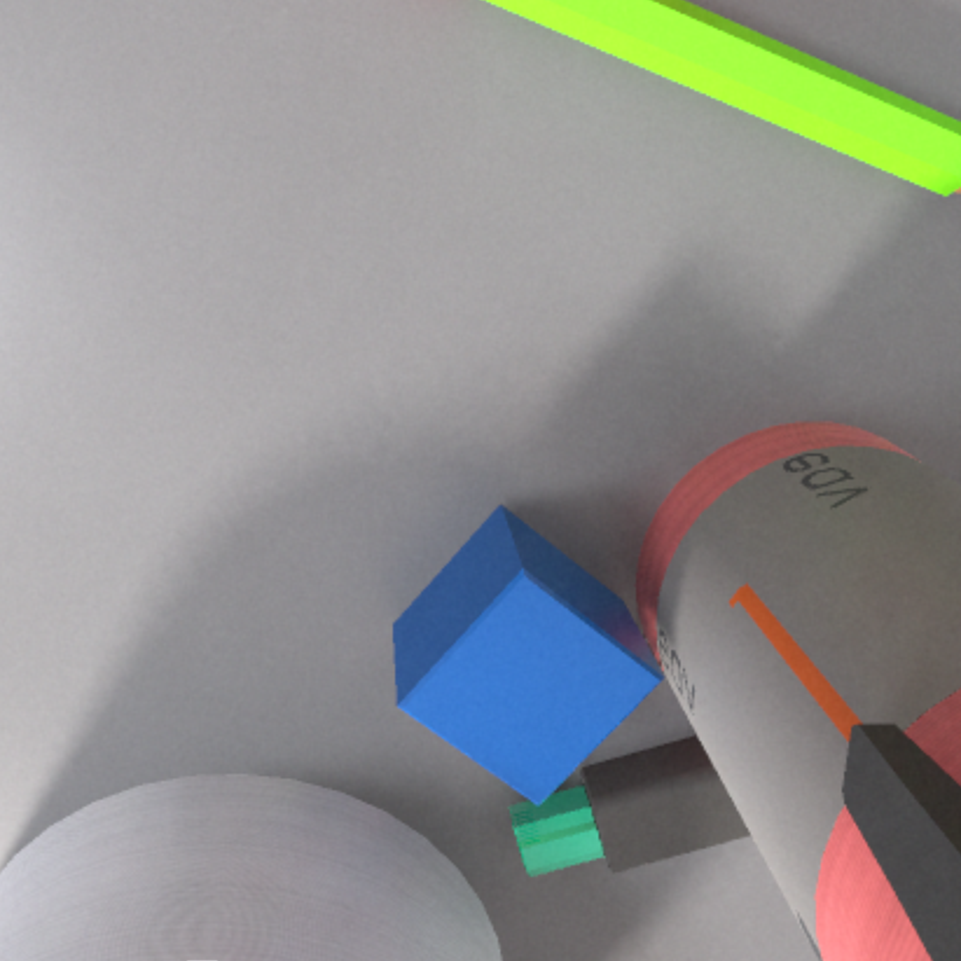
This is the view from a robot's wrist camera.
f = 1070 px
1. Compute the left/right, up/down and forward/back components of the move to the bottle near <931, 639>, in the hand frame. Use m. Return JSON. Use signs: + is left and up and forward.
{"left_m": -0.058, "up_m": 0.005, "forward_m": 0.016}
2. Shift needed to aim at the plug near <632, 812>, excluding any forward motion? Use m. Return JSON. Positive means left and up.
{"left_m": -0.040, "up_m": -0.062}
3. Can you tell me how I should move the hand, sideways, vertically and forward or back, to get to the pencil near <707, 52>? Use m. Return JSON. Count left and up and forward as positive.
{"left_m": -0.045, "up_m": 0.067, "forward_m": 0.081}
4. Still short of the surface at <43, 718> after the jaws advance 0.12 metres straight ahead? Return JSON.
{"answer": false}
